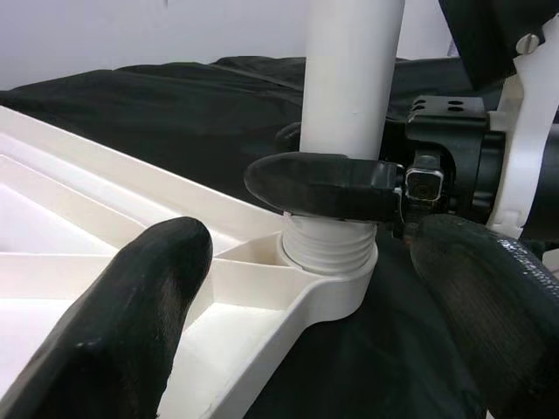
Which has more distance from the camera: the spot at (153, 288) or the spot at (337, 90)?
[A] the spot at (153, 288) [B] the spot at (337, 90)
B
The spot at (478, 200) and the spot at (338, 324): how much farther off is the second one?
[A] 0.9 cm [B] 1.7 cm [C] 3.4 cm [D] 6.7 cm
D
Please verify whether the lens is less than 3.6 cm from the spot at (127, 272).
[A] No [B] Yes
A
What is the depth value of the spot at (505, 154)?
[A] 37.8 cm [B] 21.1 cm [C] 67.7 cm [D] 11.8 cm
D
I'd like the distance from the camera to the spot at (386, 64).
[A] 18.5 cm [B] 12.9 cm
B
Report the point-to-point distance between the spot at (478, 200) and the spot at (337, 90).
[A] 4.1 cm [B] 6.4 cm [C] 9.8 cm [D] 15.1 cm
B
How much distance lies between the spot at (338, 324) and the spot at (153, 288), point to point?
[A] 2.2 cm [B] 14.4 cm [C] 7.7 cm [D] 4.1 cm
B
